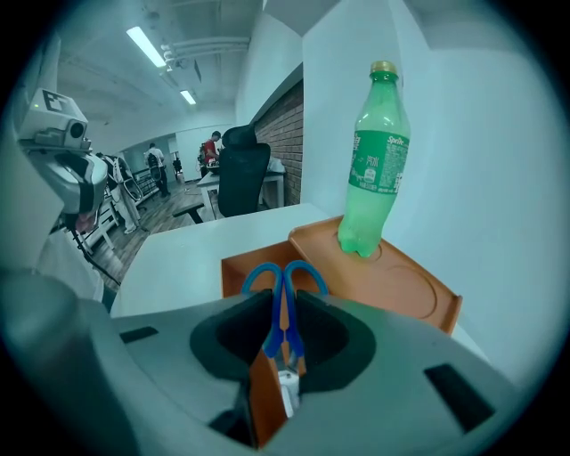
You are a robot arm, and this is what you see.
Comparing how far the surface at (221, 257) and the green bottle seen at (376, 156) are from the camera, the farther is the surface at (221, 257).
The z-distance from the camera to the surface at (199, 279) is 224 mm.
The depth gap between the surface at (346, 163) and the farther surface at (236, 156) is 489 mm.
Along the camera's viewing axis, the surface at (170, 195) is 3457 mm out.
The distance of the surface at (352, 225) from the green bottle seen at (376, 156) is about 91 mm.
